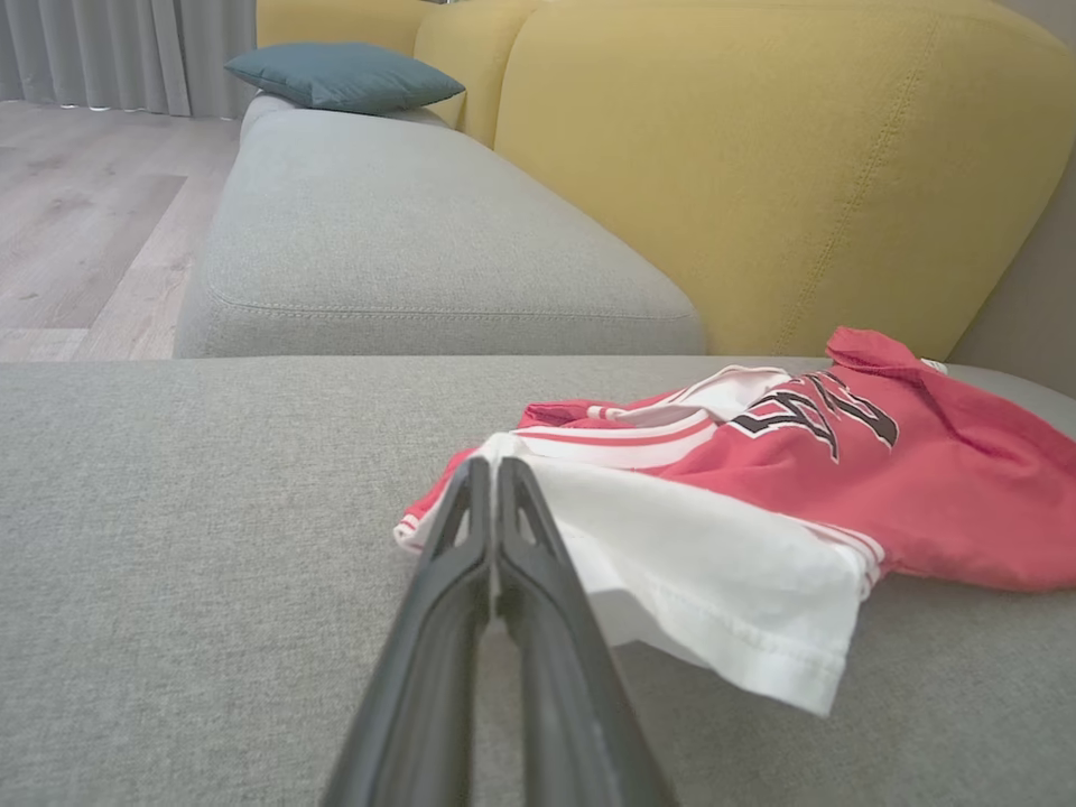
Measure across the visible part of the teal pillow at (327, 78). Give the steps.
Physical span: about 56.5 cm
Opposite edges: (241, 78), (453, 78)
Span in the image = 453 - 241 = 212 px
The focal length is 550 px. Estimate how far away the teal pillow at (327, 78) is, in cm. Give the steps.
Depth = focal length * physical span / span in the image = 550 * 56.5 / 212 = 146.6 cm
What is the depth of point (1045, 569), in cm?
23.3
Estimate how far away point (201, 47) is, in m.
2.77
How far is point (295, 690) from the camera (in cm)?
15.8
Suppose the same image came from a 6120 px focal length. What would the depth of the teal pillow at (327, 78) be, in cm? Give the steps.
Depth = focal length * physical span / span in the image = 6120 * 56.5 / 212 = 1631.0 cm
